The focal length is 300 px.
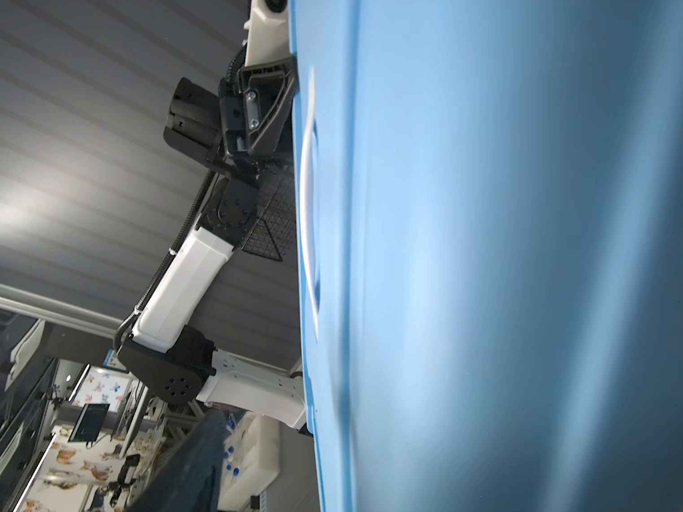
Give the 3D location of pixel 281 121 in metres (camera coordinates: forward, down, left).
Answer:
(0.235, -0.101, 0.049)

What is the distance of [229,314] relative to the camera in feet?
2.590

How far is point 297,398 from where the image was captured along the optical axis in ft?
1.696

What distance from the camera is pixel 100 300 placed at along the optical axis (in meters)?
0.671

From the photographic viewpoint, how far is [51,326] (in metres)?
0.730

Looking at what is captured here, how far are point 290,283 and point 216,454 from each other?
71.4 centimetres

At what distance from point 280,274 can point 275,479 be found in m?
0.515

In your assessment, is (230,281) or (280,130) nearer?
(280,130)

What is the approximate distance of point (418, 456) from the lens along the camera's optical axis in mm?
75

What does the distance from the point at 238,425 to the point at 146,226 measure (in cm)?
62.8

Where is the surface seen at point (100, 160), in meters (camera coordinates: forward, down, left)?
(0.533, -0.174, 0.470)

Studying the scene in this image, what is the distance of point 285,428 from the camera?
84.8cm

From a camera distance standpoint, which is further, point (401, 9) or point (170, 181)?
point (170, 181)

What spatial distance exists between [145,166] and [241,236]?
0.364 m

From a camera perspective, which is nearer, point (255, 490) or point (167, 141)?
point (167, 141)

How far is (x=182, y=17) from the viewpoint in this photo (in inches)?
18.33

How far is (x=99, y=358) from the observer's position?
31.98 inches

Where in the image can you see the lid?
(498, 270)
